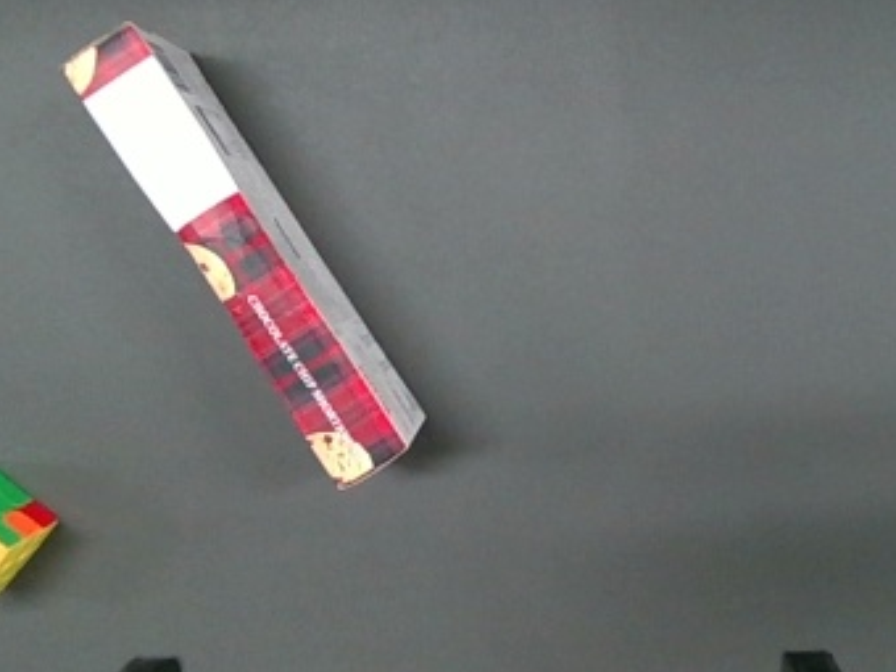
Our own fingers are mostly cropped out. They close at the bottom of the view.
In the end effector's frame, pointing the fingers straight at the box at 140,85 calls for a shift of 17 cm to the left and 11 cm up.
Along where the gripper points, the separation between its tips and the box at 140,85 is 33 cm.
